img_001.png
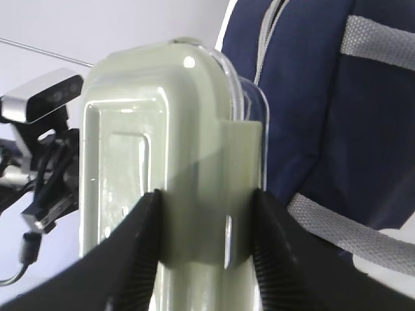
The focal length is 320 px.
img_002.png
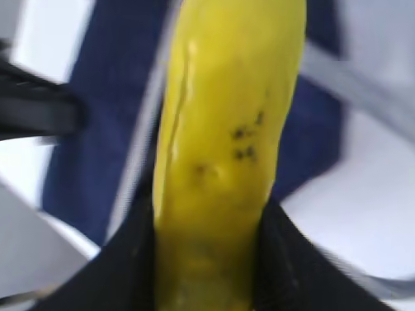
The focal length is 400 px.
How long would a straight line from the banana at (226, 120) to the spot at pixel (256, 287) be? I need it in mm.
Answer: Roughly 44 millimetres
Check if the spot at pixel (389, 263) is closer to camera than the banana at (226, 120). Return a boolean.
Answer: False
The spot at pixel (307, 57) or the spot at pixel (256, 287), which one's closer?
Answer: The spot at pixel (256, 287)
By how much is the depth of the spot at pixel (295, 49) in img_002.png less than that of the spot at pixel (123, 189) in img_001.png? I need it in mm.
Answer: 41 millimetres
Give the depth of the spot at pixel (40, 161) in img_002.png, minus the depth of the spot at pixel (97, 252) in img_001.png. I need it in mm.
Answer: 575 millimetres
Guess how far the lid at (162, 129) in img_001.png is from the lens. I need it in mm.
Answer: Roughly 115 millimetres
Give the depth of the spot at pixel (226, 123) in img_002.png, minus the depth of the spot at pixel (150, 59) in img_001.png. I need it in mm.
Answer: -30 millimetres
